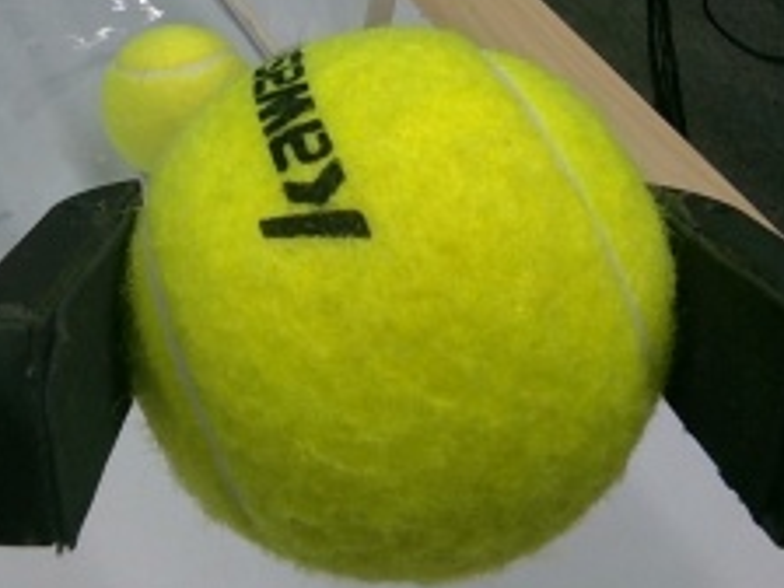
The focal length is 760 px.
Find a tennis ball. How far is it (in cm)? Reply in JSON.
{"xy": [400, 253], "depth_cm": 7.0}
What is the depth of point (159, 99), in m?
0.296
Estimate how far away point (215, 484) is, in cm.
7.7
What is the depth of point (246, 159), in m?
0.079
